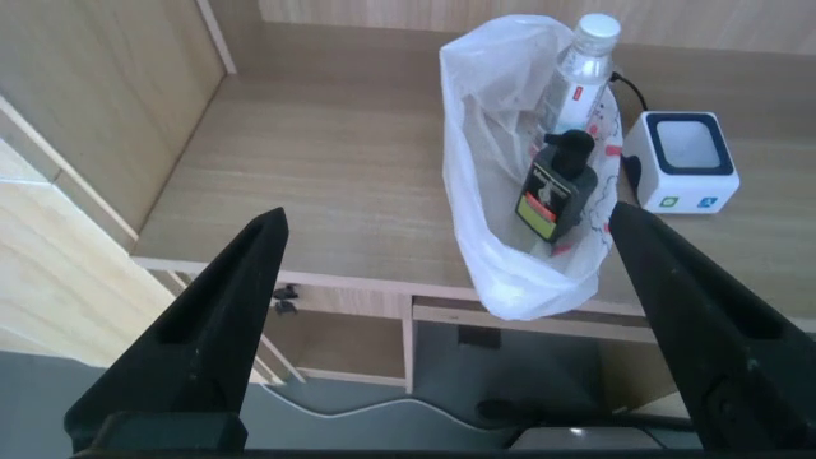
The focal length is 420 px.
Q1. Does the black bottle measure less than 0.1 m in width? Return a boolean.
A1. true

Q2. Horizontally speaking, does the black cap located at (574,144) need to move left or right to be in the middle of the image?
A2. left

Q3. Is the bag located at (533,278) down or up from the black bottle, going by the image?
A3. down

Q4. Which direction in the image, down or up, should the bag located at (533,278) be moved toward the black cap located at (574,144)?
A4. up

